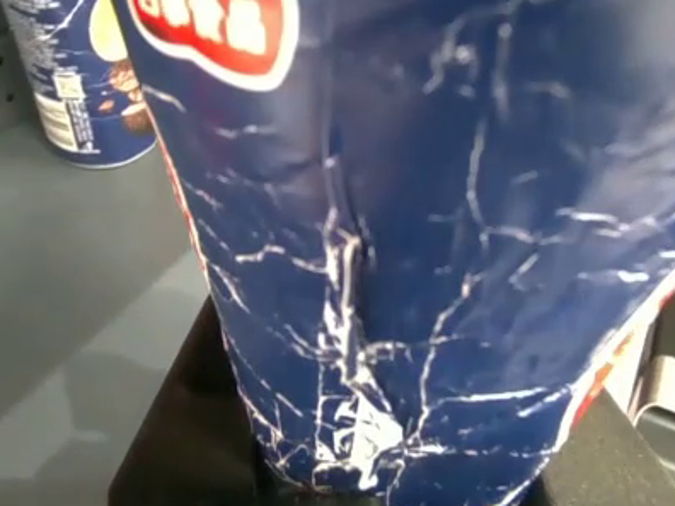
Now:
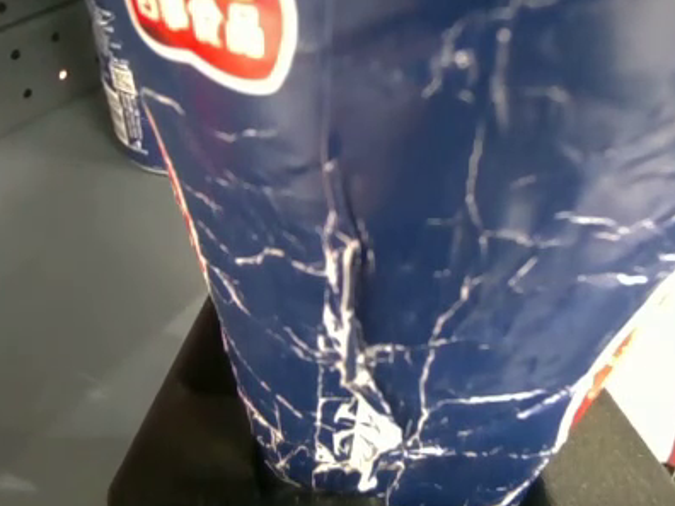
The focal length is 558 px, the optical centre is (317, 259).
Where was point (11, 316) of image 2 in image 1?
out of view
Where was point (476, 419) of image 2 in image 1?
on the gripper
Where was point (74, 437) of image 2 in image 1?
[19, 432]
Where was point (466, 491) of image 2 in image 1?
on the gripper
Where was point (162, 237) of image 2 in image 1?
[107, 244]
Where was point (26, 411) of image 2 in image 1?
out of view
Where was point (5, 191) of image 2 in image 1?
out of view
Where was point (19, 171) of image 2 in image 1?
out of view
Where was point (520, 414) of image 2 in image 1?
on the gripper
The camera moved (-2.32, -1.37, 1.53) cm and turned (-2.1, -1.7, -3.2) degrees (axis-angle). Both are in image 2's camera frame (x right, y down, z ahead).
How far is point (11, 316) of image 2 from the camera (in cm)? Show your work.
Match in image 1: out of view, so can't triangulate
Depth: about 24.1 cm
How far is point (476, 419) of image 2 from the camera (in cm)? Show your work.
Match in image 1: it moves with the camera, so can't triangulate
Depth: about 5.9 cm
